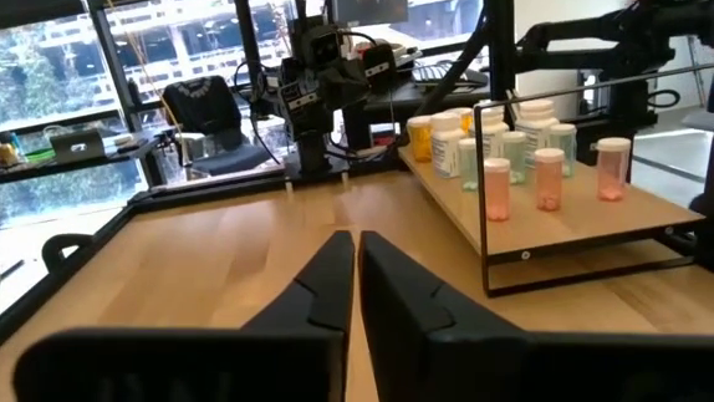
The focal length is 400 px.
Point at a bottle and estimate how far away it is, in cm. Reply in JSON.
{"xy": [549, 157], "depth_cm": 39.3}
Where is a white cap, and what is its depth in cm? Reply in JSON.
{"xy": [612, 144], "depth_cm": 38.9}
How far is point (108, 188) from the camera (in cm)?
340.4
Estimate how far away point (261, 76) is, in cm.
88.1
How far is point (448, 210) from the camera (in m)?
0.464
